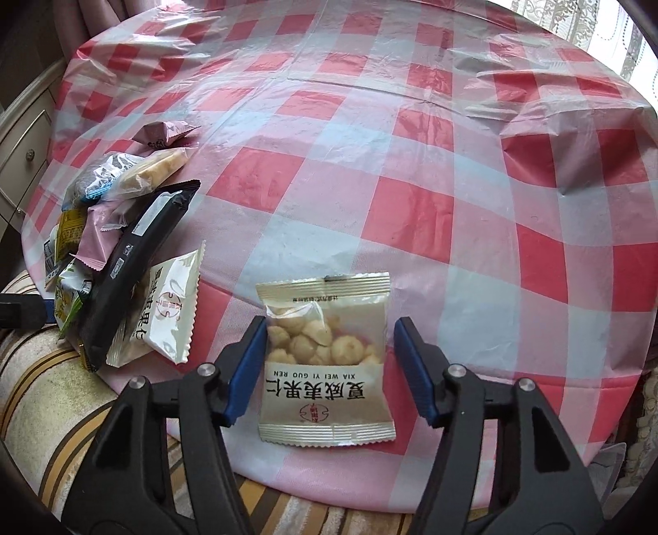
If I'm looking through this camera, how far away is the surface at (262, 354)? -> It's about 10.2 cm away.
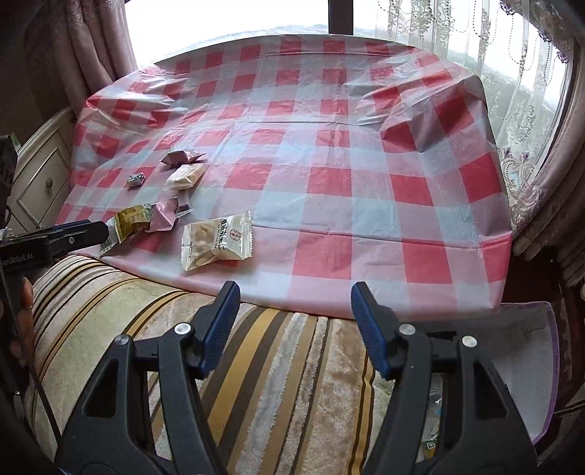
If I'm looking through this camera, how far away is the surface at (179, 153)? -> It's about 32.2 cm away.
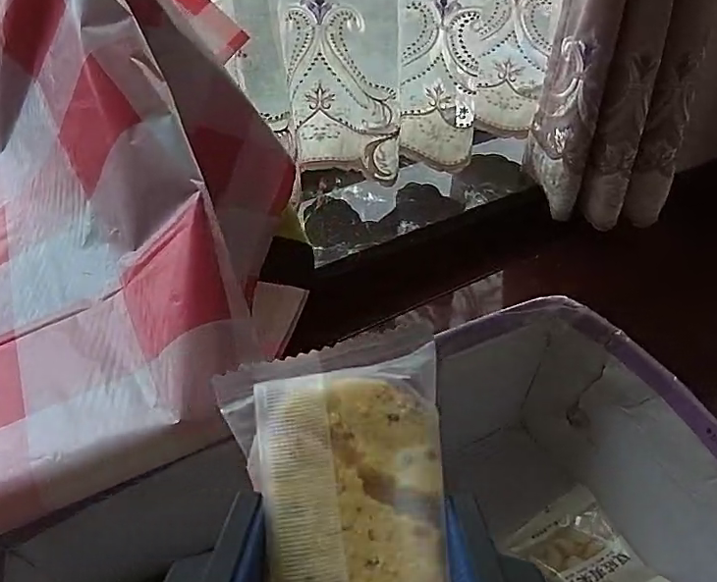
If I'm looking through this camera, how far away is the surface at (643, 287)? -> It's about 115.2 cm away.
